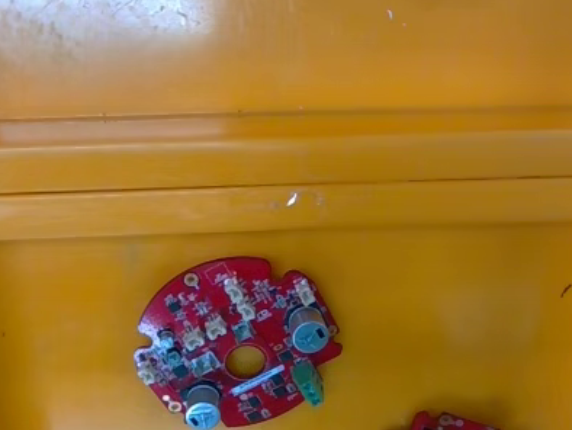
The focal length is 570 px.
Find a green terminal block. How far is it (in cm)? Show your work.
Location: (307, 379)
Opposite edges: (298, 362), (320, 405)
Size in pixels = sqrt((320 - 298)**2 + (405 - 362)**2) = 48 px
True size ~ 2.3 cm
Depth = focal length * true size / size in pixels = 570 * 2.3 / 48 = 27.3 cm
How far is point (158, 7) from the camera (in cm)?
22.5
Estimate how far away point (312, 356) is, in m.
0.274
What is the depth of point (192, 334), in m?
0.259
